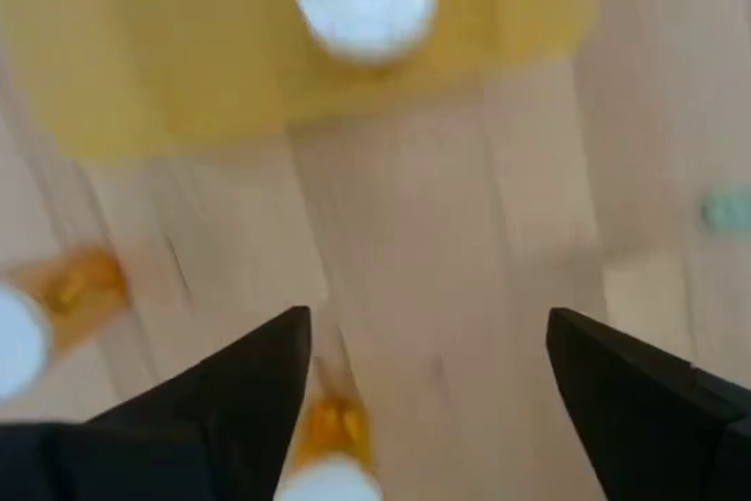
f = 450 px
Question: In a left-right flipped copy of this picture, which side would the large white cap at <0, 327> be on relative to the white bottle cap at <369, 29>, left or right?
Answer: right

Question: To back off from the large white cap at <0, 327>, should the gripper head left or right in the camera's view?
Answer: right

